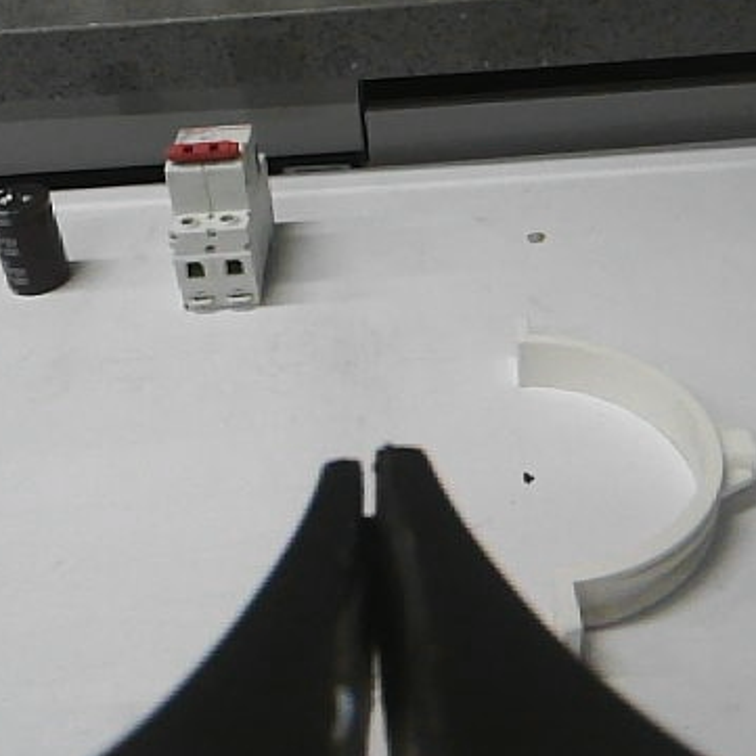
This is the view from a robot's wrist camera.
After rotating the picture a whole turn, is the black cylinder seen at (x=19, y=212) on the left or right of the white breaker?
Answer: left
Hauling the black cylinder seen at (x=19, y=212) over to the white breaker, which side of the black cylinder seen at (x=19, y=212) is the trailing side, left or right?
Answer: left
